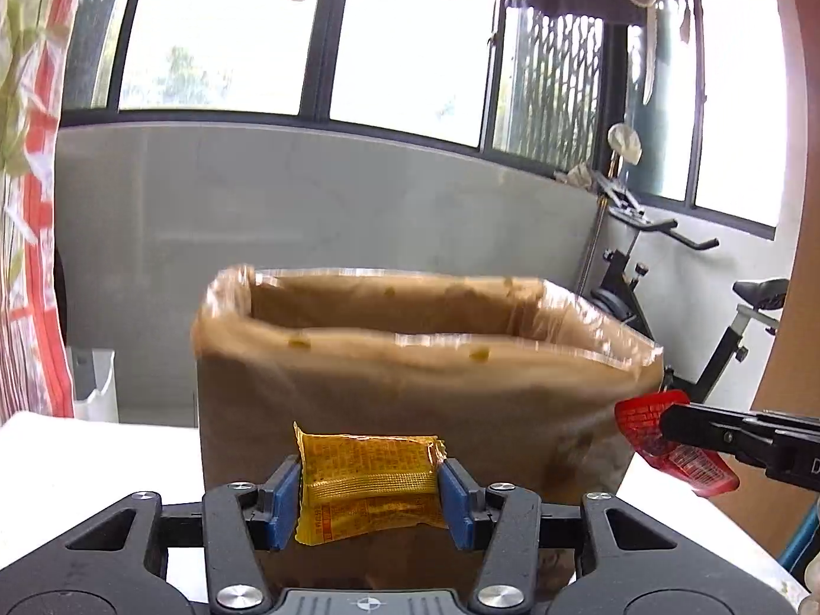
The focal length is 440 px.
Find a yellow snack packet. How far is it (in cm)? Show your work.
Pixel: (366, 483)
Edges: (370, 436), (370, 533)
Size in the image = 533 - 436 = 97 px
Real size ≈ 3.3 cm
Depth = focal length × real size / size in the image = 440 × 3.3 / 97 = 15.0 cm
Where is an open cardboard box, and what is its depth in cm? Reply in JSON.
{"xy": [425, 389], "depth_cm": 22.0}
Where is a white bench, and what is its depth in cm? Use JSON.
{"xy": [52, 472], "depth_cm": 38.6}
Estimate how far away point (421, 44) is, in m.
1.44
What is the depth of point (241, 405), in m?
0.22
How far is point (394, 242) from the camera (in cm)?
158.4
